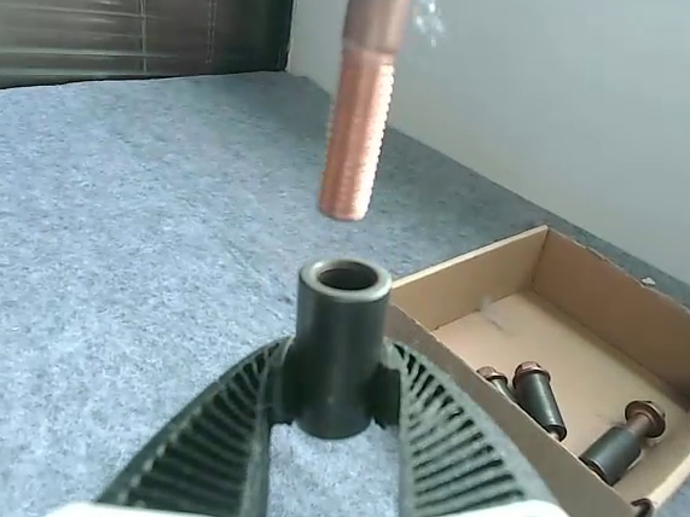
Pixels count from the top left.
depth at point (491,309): 36.3cm
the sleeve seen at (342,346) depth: 10.3cm
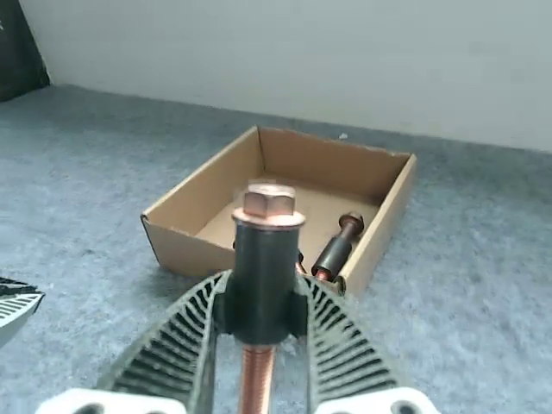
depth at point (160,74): 56.5cm
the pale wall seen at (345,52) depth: 43.2cm
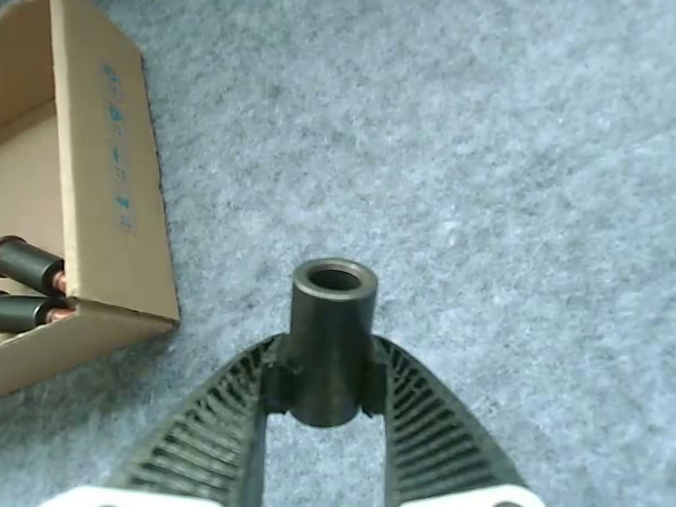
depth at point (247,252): 20.7cm
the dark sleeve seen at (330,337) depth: 10.0cm
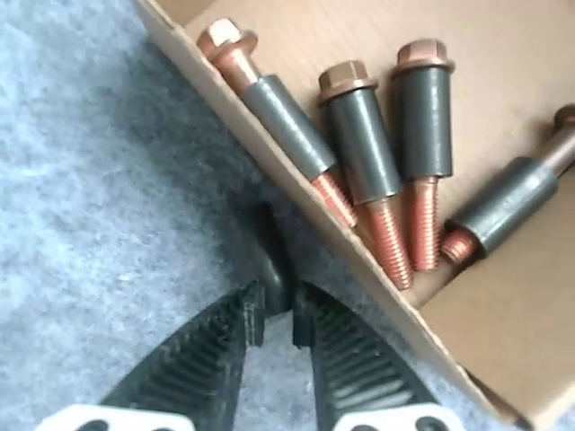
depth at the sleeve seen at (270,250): 12.3cm
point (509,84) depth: 14.9cm
